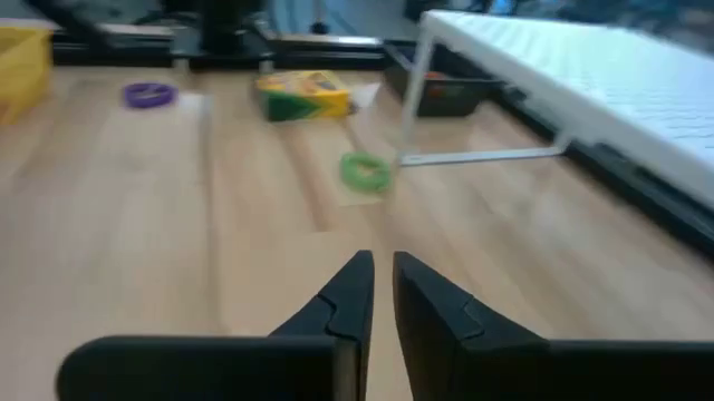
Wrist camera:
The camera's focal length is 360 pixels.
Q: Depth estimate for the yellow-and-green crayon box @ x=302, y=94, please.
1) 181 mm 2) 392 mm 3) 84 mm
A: 2)
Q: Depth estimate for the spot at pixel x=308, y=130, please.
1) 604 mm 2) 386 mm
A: 2)
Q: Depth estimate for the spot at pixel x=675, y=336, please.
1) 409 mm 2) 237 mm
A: 2)
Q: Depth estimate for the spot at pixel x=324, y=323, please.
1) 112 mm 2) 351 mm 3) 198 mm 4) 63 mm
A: 4)
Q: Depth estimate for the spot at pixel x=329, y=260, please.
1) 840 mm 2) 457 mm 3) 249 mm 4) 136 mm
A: 3)
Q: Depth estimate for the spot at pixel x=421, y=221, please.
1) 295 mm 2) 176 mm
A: 1)
